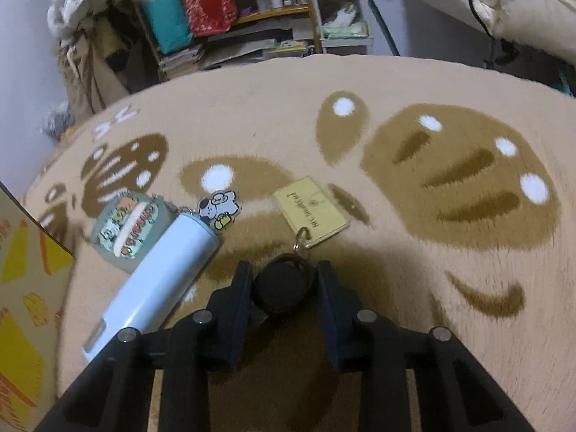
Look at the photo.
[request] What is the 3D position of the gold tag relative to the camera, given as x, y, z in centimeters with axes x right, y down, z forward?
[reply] 1.3, 0.0, 15.3
